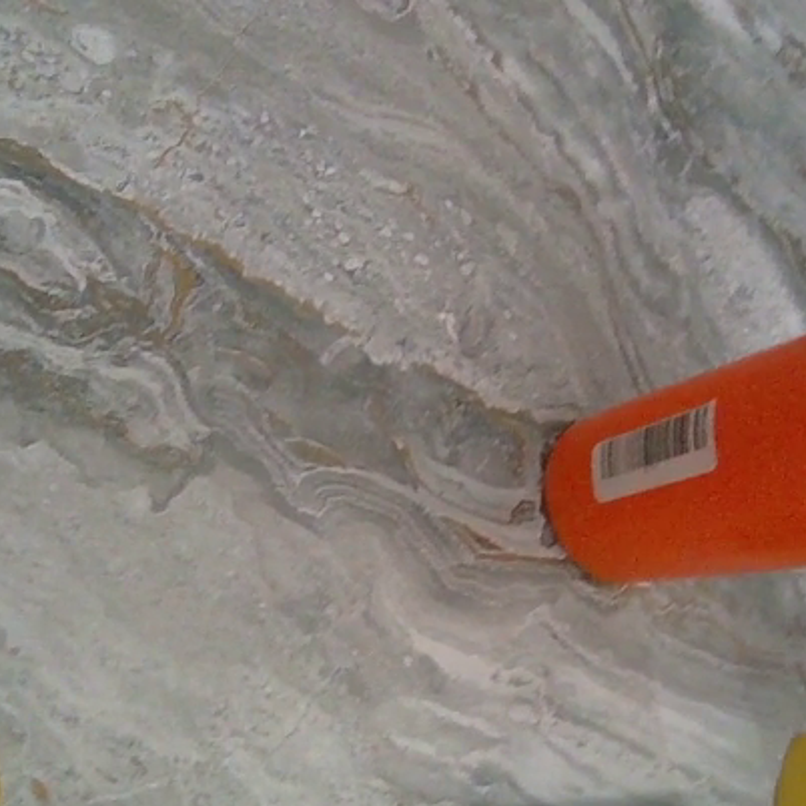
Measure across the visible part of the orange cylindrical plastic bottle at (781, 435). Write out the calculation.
True size ≈ 4.8 cm
Opposite edges: (766, 351), (804, 564)
Size in the image = √((804 − 766)² + (564 − 351)²) = 216 px
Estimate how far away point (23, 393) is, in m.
0.17
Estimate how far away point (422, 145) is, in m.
0.24
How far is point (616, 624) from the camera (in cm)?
23.5
